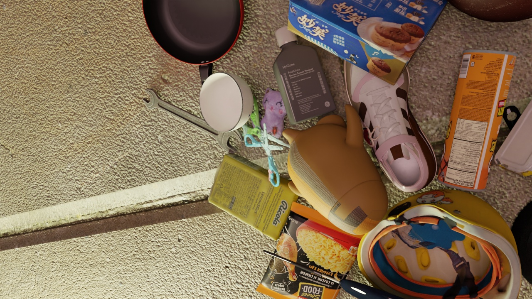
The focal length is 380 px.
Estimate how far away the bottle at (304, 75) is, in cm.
70.5
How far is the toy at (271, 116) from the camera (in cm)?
75.9
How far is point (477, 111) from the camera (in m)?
0.576
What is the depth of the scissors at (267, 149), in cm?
72.8
